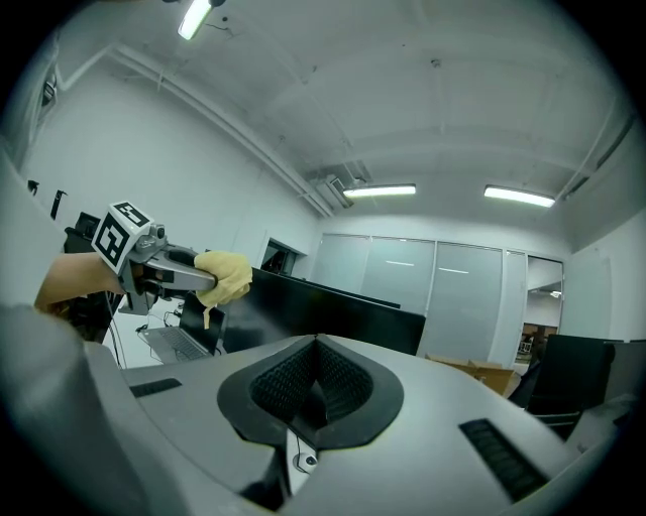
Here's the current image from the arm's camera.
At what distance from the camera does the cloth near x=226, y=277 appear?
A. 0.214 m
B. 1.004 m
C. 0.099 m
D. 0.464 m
A. 0.214 m
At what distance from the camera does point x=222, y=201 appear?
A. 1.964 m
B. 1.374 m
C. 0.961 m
A. 1.964 m
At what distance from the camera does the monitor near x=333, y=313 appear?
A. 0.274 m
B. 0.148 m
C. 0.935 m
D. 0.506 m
A. 0.274 m
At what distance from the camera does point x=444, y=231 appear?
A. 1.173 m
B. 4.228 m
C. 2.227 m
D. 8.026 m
C. 2.227 m
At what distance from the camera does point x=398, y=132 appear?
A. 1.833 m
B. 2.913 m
A. 1.833 m
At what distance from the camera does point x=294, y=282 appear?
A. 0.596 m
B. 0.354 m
B. 0.354 m
